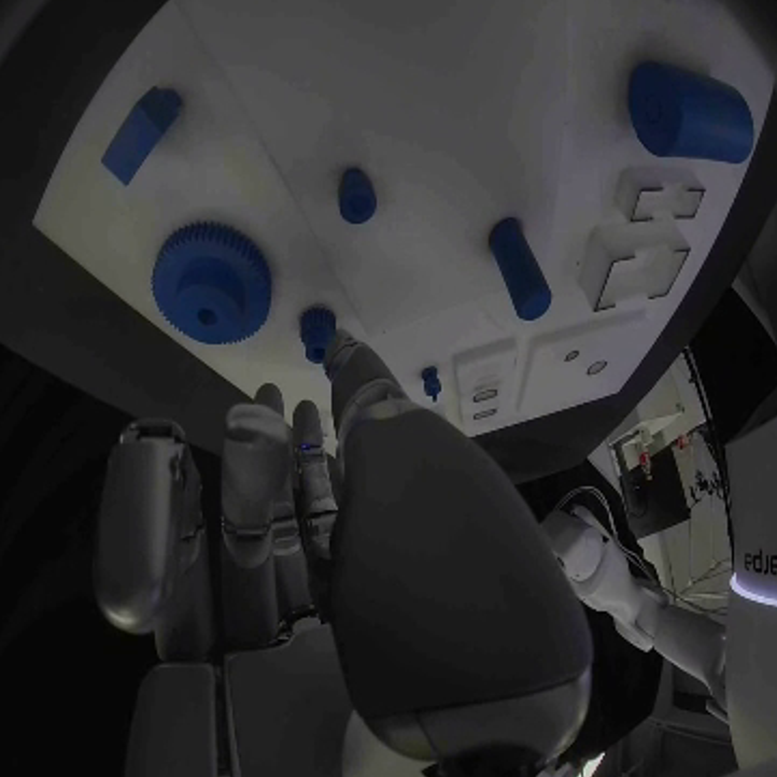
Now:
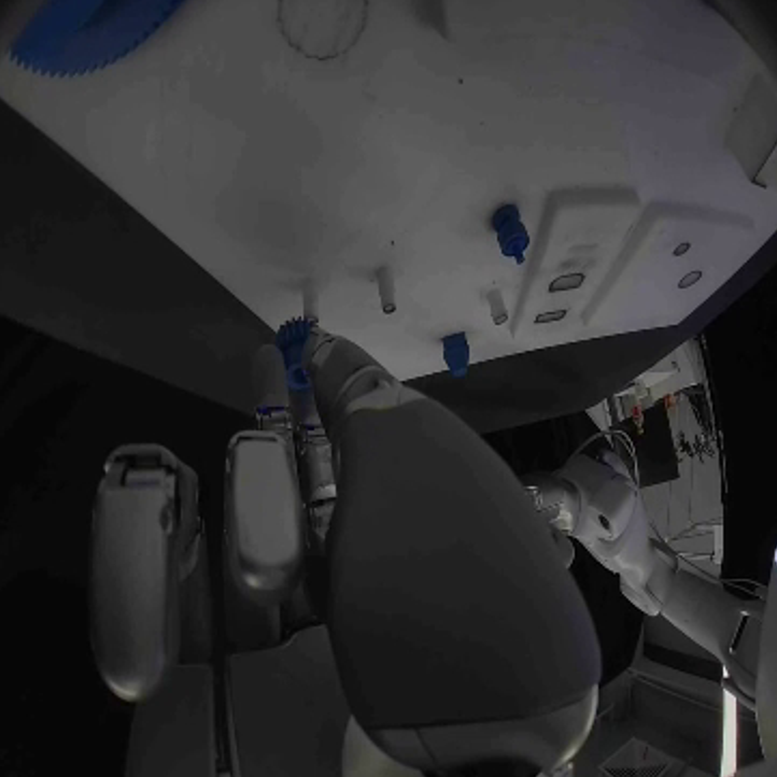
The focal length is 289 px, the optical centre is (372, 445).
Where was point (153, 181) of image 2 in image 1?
[237, 373]
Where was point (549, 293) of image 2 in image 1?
[476, 403]
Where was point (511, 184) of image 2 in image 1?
[424, 357]
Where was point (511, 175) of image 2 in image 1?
[423, 354]
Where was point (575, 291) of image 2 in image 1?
[496, 397]
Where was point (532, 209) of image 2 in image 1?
[444, 365]
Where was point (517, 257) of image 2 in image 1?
[432, 398]
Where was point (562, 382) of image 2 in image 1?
[532, 449]
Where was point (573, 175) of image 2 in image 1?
[463, 343]
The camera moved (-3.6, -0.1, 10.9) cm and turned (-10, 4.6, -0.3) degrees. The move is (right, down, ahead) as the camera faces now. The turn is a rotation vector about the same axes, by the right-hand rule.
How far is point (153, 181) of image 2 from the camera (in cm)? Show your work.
Match in image 1: (237, 373)
Lens distortion: too large to triangulate
Depth: about 6.8 cm
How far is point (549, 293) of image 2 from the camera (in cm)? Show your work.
Match in image 1: (476, 403)
Lens distortion: too large to triangulate
Depth: about 15.6 cm
